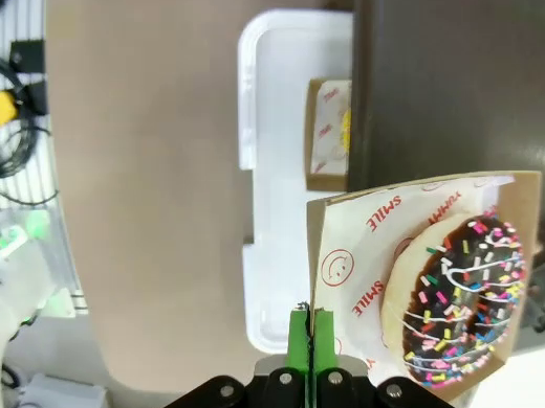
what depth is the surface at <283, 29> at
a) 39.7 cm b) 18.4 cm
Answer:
a)
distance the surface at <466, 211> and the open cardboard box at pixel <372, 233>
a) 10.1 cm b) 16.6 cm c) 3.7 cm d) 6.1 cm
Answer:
d)
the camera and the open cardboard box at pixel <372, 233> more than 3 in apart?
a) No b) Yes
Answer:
b)
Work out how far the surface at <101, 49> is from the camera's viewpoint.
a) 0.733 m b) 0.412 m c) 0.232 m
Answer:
b)
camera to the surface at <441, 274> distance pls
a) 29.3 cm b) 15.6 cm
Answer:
b)
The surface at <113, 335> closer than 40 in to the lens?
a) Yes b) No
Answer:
a)
